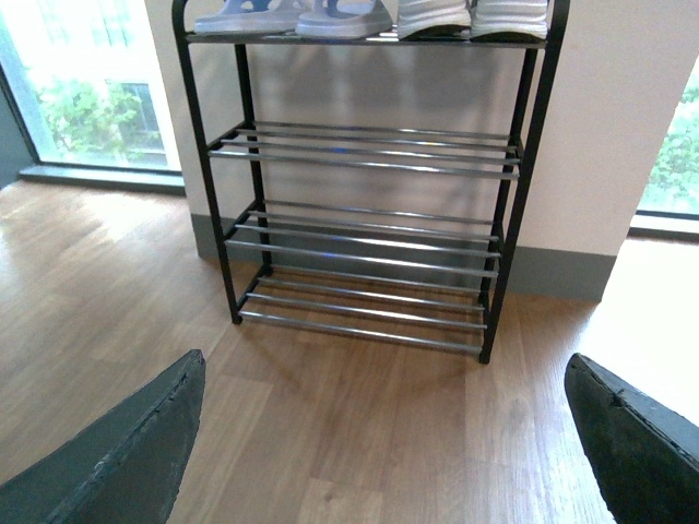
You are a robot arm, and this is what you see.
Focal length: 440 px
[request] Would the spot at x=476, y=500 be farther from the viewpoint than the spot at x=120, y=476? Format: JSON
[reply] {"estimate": true}
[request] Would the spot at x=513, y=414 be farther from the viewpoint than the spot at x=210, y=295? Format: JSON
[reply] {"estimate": false}
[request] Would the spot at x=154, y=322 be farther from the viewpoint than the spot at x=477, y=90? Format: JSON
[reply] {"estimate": true}
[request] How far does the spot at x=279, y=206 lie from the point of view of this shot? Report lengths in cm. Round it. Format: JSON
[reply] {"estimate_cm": 105}
